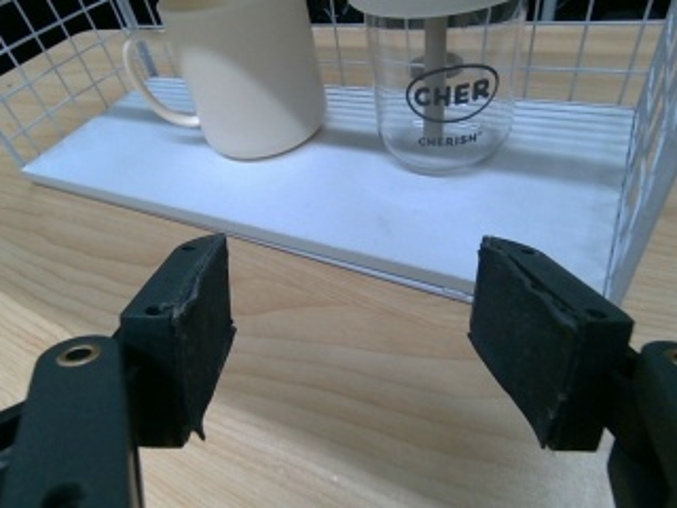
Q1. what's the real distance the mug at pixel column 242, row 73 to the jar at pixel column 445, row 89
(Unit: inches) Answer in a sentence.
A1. A straight line from the mug at pixel column 242, row 73 to the jar at pixel column 445, row 89 would be 4.4 inches long.

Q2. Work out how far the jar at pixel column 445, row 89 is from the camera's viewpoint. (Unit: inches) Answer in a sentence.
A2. The picture puts the jar at pixel column 445, row 89 at a depth of 8.1 inches.

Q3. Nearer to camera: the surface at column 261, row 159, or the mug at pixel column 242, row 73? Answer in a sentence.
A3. For the surface at column 261, row 159 versus the mug at pixel column 242, row 73, closer to the camera is the mug at pixel column 242, row 73.

